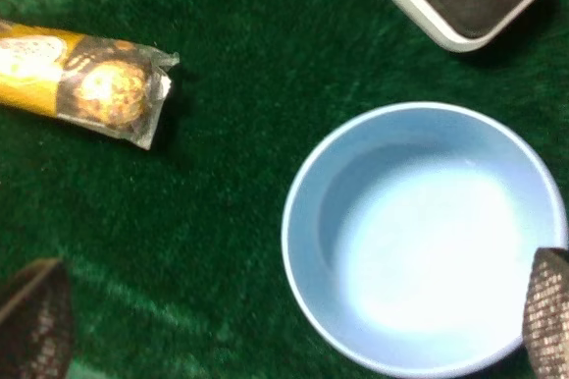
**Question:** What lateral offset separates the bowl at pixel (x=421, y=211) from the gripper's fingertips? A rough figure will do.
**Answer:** My estimate is 7 cm right.

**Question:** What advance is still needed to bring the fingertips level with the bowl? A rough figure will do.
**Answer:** Roughly 16 cm ahead of the tips.

